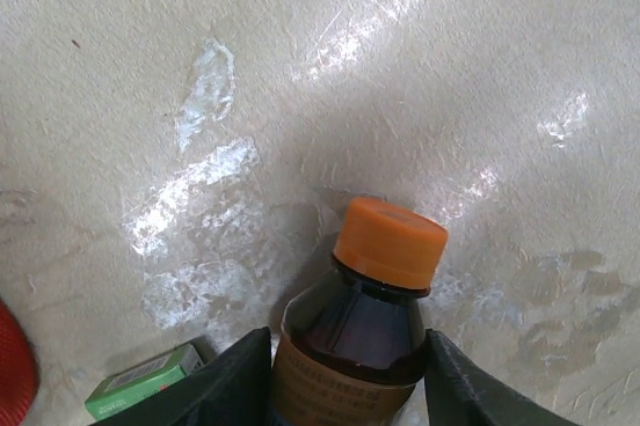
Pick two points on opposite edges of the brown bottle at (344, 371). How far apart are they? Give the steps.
True size: about 4.0 cm
Endpoints: (276, 358), (414, 386)
Apparent size = sqrt((414 - 276)^2 + (386 - 358)^2) = 141 px
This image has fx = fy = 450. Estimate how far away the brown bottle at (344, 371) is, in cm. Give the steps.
Distance = focal length * true size / apparent size = 450 * 4.0 / 141 = 12.8 cm
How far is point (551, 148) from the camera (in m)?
0.14
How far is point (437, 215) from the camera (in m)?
0.15
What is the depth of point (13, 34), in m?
0.12
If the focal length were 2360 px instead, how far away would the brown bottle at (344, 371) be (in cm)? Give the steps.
Distance = focal length * true size / apparent size = 2360 * 4.0 / 141 = 67.0 cm
